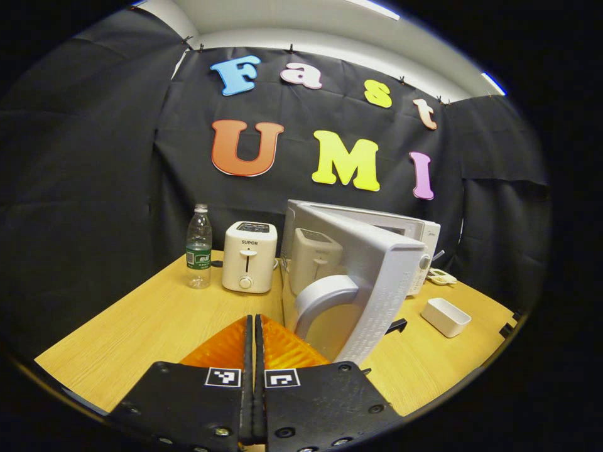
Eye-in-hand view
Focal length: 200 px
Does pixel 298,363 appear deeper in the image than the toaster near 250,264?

No.

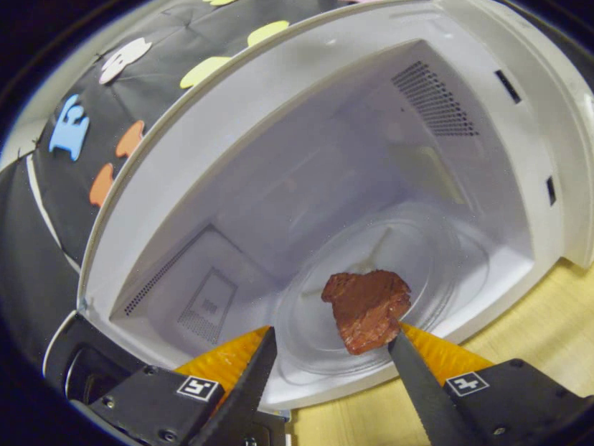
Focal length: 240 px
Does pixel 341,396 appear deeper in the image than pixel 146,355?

Yes.

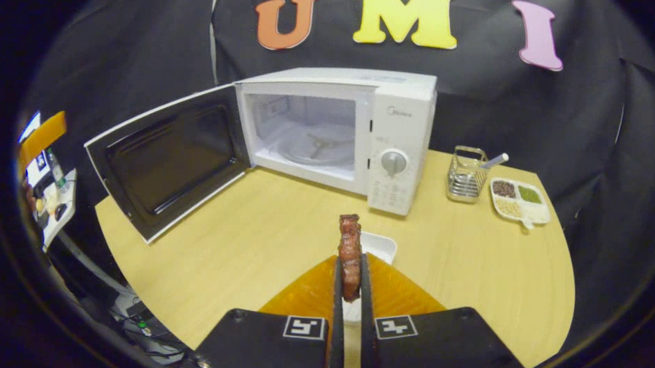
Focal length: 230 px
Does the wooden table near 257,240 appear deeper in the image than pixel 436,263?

Yes.

